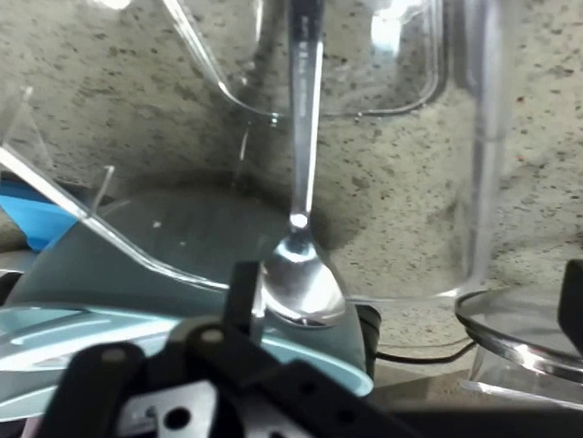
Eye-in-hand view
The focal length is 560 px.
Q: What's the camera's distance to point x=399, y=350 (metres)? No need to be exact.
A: 0.63 metres or so.
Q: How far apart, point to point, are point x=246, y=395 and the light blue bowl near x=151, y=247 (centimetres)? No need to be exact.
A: approx 18 centimetres
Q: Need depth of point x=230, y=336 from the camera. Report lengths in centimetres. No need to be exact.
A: It's 12 centimetres away.
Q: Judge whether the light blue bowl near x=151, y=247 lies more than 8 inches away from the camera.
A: Yes.
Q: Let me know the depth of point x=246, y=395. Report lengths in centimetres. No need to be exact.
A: Maybe 9 centimetres.
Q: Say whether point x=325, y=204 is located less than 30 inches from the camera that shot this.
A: Yes.
